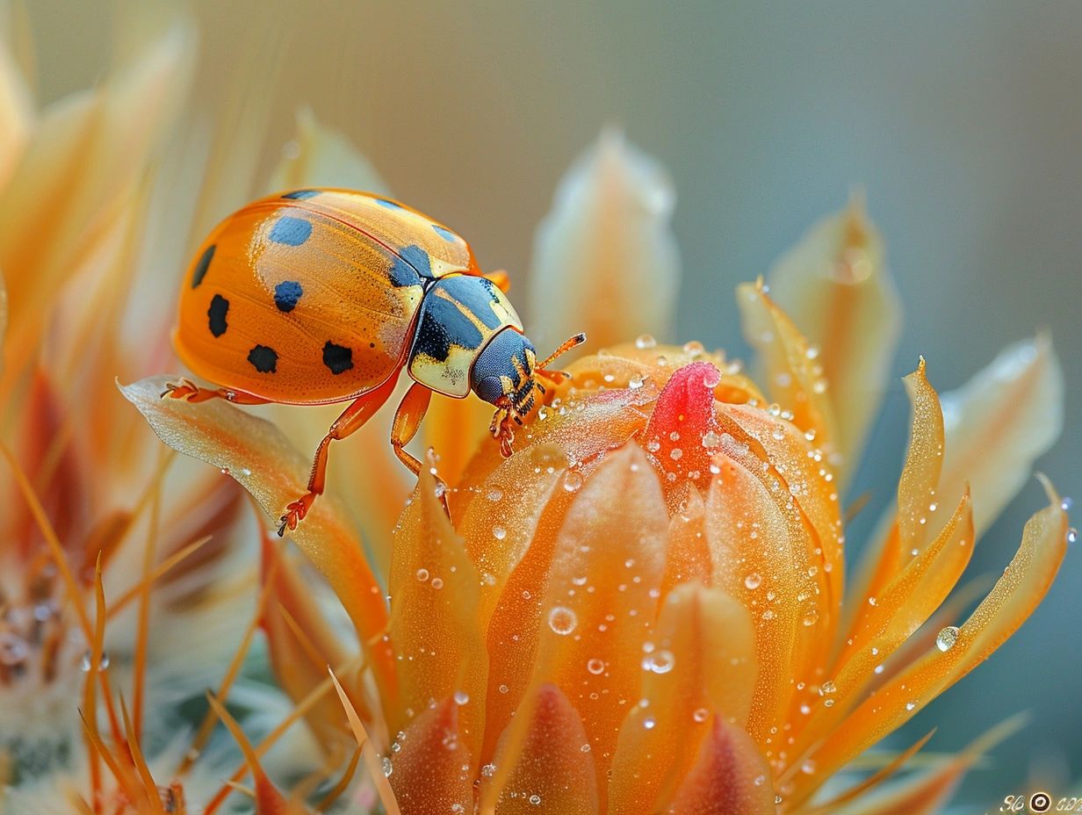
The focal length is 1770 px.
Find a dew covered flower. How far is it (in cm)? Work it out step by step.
Location: (675, 568)
Opposite edges: (273, 646), (1052, 490)
Size in pixels = √((1052 − 273)² + (646 − 490)²) = 794 px
True size ≈ 1.3 cm
Depth = focal length × true size ÷ size in pixels = 1770 × 1.3 ÷ 794 = 2.9 cm
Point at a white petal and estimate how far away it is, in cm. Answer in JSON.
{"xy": [844, 317], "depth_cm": 3.9}
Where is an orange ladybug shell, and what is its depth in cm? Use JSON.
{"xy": [312, 293], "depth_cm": 3.2}
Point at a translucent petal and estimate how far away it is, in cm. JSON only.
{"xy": [271, 494], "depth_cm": 3.1}
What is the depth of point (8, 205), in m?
0.04
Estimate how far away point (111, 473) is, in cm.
3.8
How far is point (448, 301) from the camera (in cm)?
3.3
